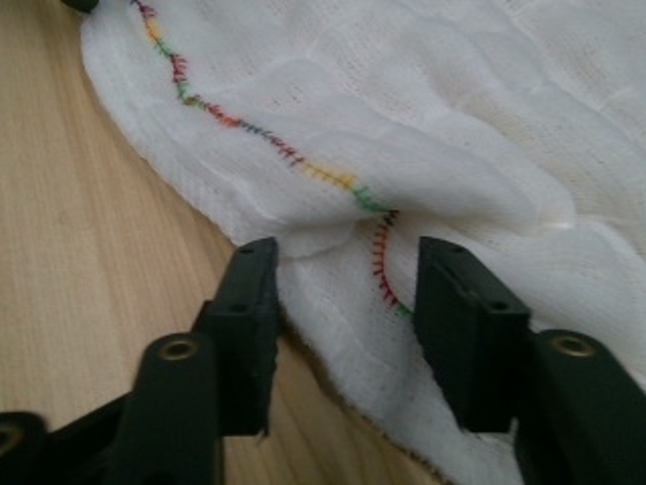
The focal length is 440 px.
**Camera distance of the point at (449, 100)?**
0.134 metres

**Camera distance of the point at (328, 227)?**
0.103 metres

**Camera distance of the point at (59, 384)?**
0.100 metres

